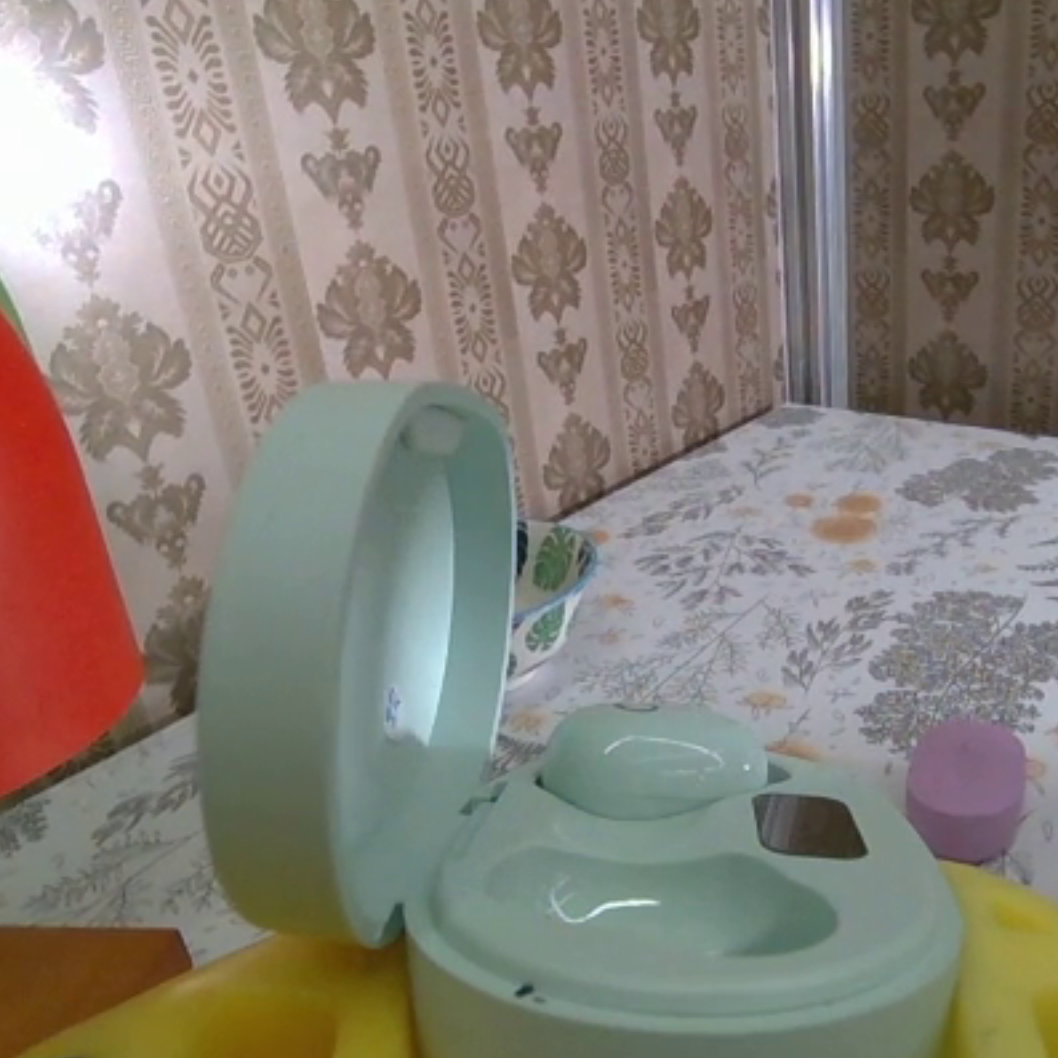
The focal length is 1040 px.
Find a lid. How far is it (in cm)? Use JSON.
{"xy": [302, 728], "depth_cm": 5.6}
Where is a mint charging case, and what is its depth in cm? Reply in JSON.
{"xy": [694, 1000], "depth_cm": 5.7}
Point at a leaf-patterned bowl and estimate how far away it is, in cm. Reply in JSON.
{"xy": [550, 552], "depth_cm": 53.5}
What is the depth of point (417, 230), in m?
0.578
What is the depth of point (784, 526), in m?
0.649
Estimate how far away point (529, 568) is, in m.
0.548
